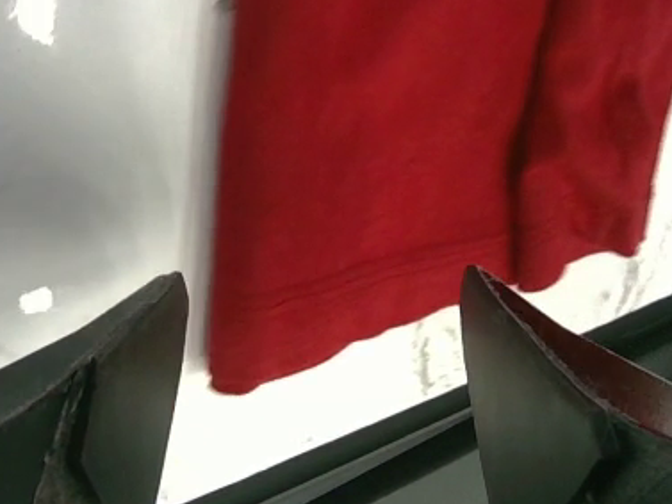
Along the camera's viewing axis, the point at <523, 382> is 10.4 cm out.
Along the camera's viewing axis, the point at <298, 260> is 17.6 cm out.
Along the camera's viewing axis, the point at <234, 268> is 16.6 cm out.
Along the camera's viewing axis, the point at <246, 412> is 20.3 cm out.
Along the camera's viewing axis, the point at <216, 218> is 16.4 cm out.
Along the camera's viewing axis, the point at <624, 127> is 22.7 cm out.
